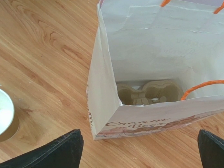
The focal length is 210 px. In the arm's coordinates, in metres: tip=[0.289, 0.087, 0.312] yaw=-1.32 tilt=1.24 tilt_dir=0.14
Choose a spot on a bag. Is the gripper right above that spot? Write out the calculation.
Bag: pixel (180, 39)
Going straight down, the gripper lands at: (95, 166)
Error right in the picture ≈ 0.092 m
Error up in the picture ≈ 0.173 m
Picture right, in the arm's axes = (cos(yaw), sin(yaw)) = (cos(-1.32), sin(-1.32)) = (0.248, -0.969)
Picture up, in the arm's axes = (-sin(yaw), cos(yaw)) = (0.969, 0.248)
Move = error right × picture right + error up × picture up = 0.092 × (0.248, -0.969) + 0.173 × (0.969, 0.248) = (0.190, -0.046) m
Target = tip + move = (0.289, 0.087) + (0.190, -0.046) = (0.479, 0.041) m
Distance to move = √(0.190² + (-0.046)²) = 0.195 m
Lined up (within 0.02 m)? 0.195 ≥ 0.02, so no
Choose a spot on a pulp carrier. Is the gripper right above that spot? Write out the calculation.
Pulp carrier: pixel (150, 91)
Going straight down, the gripper lands at: (95, 166)
Error right in the picture ≈ 0.105 m
Error up in the picture ≈ 0.162 m
Picture right, in the arm's axes = (cos(yaw), sin(yaw)) = (cos(-1.32), sin(-1.32)) = (0.248, -0.969)
Picture up, in the arm's axes = (-sin(yaw), cos(yaw)) = (0.969, 0.248)
Move = error right × picture right + error up × picture up = 0.105 × (0.248, -0.969) + 0.162 × (0.969, 0.248) = (0.183, -0.062) m
Target = tip + move = (0.289, 0.087) + (0.183, -0.062) = (0.472, 0.025) m
Distance to move = √(0.183² + (-0.062)²) = 0.193 m
Lined up (within 0.02 m)? 0.193 ≥ 0.02, so no
